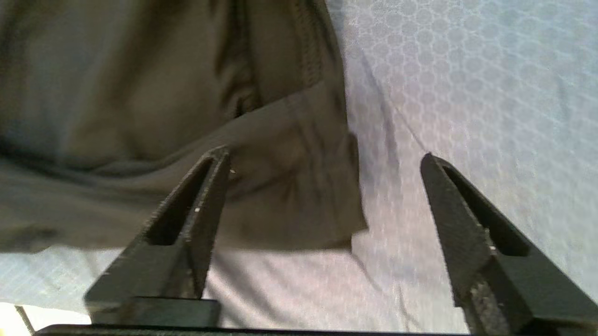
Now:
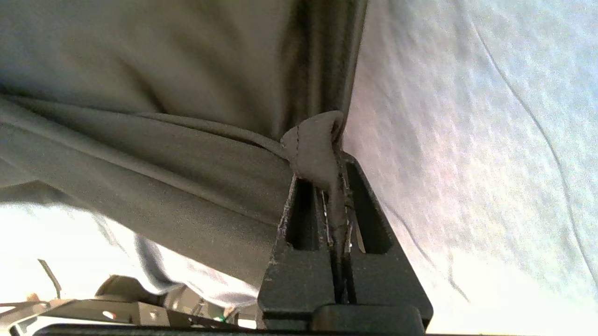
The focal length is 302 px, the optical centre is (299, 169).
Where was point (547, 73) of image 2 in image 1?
[449, 139]
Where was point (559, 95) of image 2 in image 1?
[460, 155]
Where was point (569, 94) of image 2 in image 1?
[466, 155]
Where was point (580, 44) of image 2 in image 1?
[466, 119]
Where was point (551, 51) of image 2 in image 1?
[449, 123]
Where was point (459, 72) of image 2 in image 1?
[387, 138]
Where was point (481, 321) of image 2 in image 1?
out of view
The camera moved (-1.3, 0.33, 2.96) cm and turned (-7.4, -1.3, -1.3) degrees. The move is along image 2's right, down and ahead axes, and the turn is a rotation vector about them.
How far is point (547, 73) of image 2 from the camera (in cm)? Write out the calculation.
Same point in image 1: (449, 139)
Lens distortion: small
Corrected for the turn = (449, 139) rotated by (7.4, 1.3, 1.3) degrees = (462, 102)
Disparity in x = 462 − 547 = -85 px
Pixels from centre = 462 − 299 = 163 px
Depth = (focal length × move right − pixels from centre × move ahead) / disparity = (302 × (-1.3) − 163 × 2.96) / (-85) = (-392.6 − 482.48) / (-85) = -875.08 / (-85) = 10.3 cm
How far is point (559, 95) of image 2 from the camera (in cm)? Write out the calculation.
Same point in image 1: (460, 155)
Lens distortion: small
Corrected for the turn = (460, 155) rotated by (7.4, 1.3, 1.3) degrees = (472, 119)
Disparity in x = 472 − 559 = -87 px
Pixels from centre = 472 − 299 = 173 px
Depth = (focal length × move right − pixels from centre × move ahead) / disparity = (302 × (-1.3) − 173 × 2.96) / (-87) = (-392.6 − 512.08) / (-87) = -904.68 / (-87) = 10.4 cm
